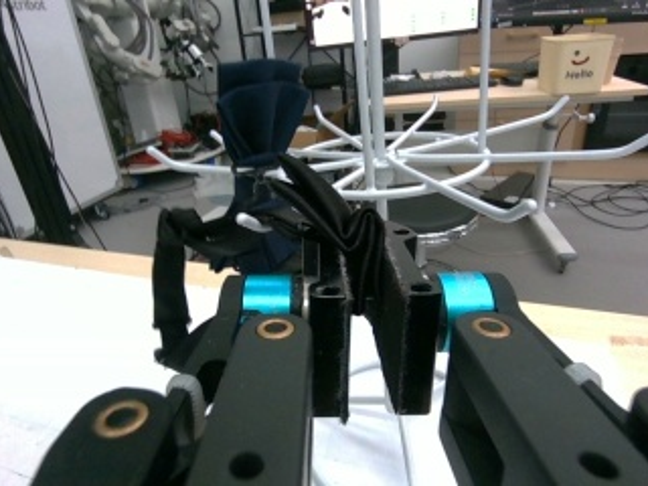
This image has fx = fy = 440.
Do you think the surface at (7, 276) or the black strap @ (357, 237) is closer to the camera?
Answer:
black strap @ (357, 237)
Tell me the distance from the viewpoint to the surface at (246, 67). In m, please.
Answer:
0.189
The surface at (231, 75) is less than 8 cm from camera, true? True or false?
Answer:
False.
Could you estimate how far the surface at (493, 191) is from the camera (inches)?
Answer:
84.5
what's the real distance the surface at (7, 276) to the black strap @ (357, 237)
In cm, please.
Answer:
61.9
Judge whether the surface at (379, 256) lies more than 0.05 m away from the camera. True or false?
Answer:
True.
